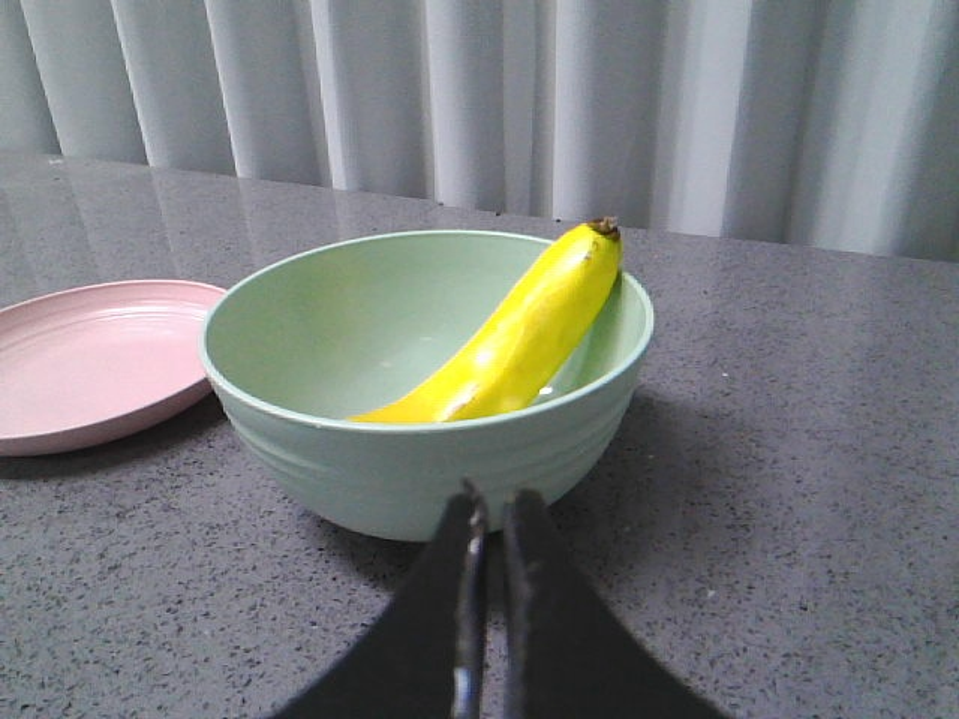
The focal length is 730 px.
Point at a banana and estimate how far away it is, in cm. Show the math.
Pixel: (541, 321)
Endpoints: (484, 322), (541, 387)
Span in pixels = √((541 − 484)² + (387 − 322)²) = 86 px
Actual span ≈ 4.2 cm
Depth = focal length × actual span / span in pixels = 730 × 4.2 / 86 = 35.7 cm
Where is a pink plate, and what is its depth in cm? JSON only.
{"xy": [98, 358], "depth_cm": 48.1}
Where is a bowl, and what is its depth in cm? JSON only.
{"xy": [324, 336], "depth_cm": 39.5}
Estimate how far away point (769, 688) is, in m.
0.261
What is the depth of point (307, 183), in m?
0.872
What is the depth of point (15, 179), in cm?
90.8
